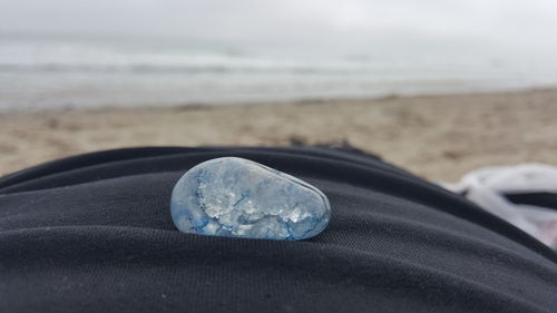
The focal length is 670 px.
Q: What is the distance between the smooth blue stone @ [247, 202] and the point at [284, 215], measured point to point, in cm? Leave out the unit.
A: 0.7
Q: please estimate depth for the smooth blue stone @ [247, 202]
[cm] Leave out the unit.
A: 11.7
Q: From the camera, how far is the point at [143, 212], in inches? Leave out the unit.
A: 4.9
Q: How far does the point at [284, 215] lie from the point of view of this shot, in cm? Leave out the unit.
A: 11.7
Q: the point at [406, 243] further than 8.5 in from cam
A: no
